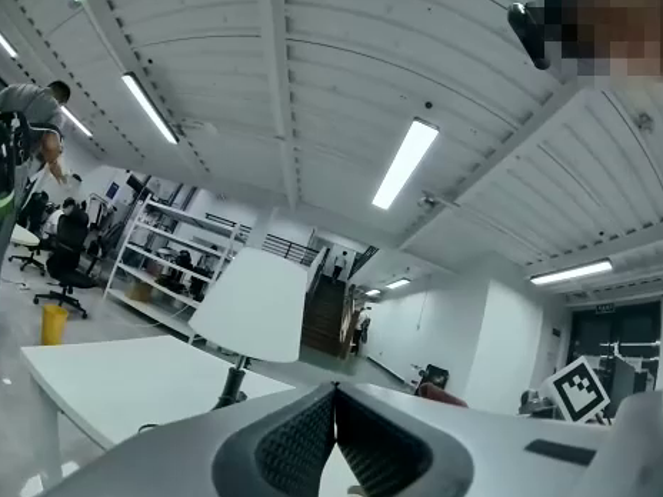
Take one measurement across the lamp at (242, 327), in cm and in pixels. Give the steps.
Physical size ≈ 19.4 cm
Endpoints: (189, 322), (300, 334)
Size in pixels = √((300 − 189)² + (334 − 322)²) = 112 px
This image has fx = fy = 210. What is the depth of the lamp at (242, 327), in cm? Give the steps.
Distance from the camera = focal length × physical size ÷ size in pixels = 210 × 19.4 ÷ 112 = 36.4 cm
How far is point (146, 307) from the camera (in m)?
2.814
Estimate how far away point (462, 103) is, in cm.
121.5
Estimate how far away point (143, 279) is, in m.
2.689
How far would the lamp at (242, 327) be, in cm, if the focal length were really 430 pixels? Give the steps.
Distance from the camera = focal length × physical size ÷ size in pixels = 430 × 19.4 ÷ 112 = 74.5 cm
